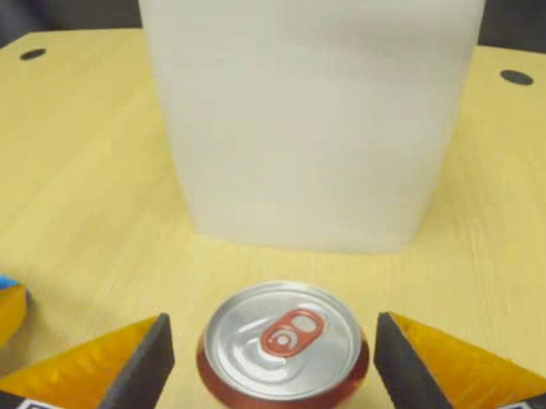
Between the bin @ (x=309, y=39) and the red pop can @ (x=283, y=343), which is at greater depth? the bin
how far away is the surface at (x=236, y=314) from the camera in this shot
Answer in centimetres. Approximately 13.5 cm.
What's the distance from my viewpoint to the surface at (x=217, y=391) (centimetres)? 12.2 cm or so.
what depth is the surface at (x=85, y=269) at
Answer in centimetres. Roughly 25.9 cm from the viewpoint.
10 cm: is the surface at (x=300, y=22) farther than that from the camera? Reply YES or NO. YES
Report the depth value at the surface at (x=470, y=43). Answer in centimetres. 15.8 cm.
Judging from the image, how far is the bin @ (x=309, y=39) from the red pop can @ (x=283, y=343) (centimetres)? Somewhere around 13.8 cm.
